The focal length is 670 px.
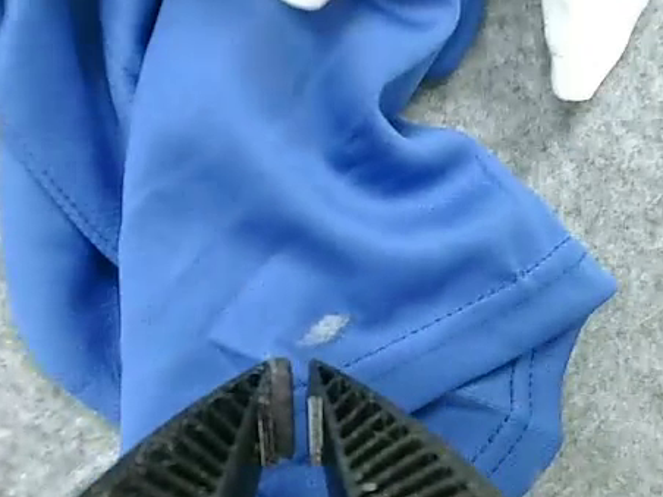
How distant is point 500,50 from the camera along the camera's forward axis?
188mm

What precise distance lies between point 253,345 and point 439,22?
8.0 centimetres

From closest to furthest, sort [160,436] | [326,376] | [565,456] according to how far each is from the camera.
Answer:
[160,436]
[326,376]
[565,456]

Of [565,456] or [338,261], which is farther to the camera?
[565,456]

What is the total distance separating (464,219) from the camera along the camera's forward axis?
0.147 meters

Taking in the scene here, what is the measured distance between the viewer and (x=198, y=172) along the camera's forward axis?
0.433 ft

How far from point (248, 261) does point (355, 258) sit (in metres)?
0.022

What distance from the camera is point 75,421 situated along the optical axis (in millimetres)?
151

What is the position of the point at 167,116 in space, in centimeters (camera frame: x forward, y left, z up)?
(12.8, 3.1, 2.5)

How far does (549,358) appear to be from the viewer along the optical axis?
0.509 ft

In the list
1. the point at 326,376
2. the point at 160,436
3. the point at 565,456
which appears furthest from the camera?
the point at 565,456

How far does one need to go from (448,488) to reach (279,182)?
2.69 inches

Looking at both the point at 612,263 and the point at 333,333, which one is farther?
the point at 612,263

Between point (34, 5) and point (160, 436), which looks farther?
point (34, 5)

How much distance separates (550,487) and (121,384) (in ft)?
0.372

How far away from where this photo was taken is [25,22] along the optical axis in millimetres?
127

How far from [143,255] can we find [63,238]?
1.8 cm

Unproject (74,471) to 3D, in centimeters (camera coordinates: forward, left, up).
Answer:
(15.0, 5.9, -5.1)

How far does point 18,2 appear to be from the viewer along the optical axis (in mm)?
127

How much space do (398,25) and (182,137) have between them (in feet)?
0.174

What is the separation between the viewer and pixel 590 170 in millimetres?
189

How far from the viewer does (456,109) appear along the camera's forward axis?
0.184m

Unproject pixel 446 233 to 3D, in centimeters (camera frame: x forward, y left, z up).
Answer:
(14.5, -2.5, 0.3)
